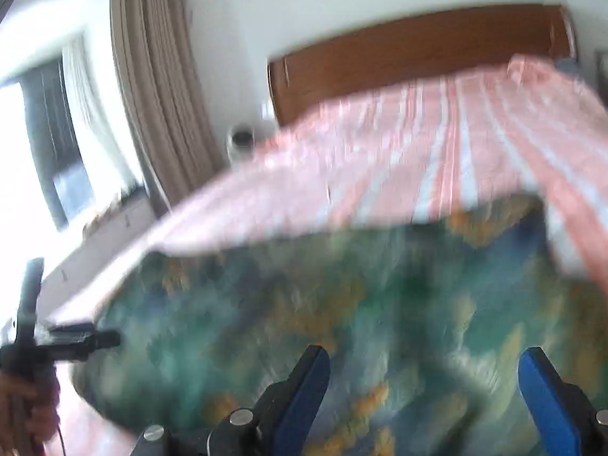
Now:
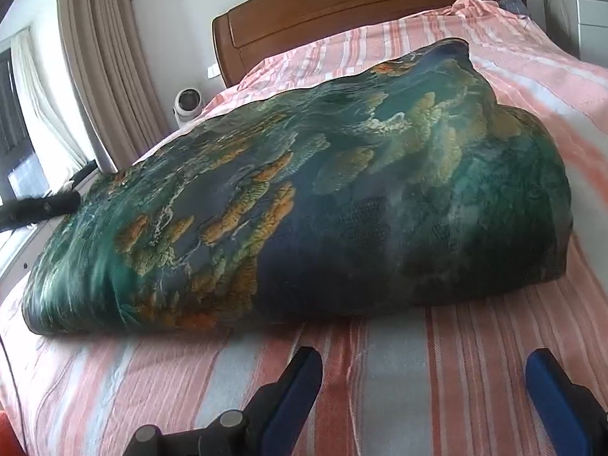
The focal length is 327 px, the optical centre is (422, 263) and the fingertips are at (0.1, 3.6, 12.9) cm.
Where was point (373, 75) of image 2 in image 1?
[448, 232]
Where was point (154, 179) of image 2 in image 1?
[230, 338]
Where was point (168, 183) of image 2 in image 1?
[249, 356]
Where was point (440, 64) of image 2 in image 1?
[524, 271]
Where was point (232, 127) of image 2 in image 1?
[303, 271]
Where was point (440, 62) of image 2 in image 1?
[524, 264]
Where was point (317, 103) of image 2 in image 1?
[397, 284]
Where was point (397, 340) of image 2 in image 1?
out of view
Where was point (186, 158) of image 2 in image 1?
[263, 318]
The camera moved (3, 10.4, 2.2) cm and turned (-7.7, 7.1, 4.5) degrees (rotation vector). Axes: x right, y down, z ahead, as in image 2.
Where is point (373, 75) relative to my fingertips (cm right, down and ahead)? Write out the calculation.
In image 1: (448, 232)
Lens distortion: too large to triangulate
Depth by eye ≈ 23.7 cm
Right of the camera ≈ -4.1 cm
Down from the camera ≈ -15.6 cm
Offset = (right, down, depth) - fingertips = (-4.1, -15.6, 23.7) - (0.1, 3.6, 12.9) = (-4.2, -19.2, 10.8) cm
Between the fingers? no
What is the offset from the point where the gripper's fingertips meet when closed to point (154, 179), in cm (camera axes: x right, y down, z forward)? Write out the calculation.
In image 1: (230, 338)
Lens distortion: too large to triangulate
Depth by eye ≈ 16.6 cm
Right of the camera ≈ -18.8 cm
Down from the camera ≈ -5.9 cm
Offset = (right, down, depth) - fingertips = (-18.8, -5.9, 16.6) - (0.1, 3.6, 12.9) = (-18.9, -9.5, 3.7) cm
Between the fingers? no
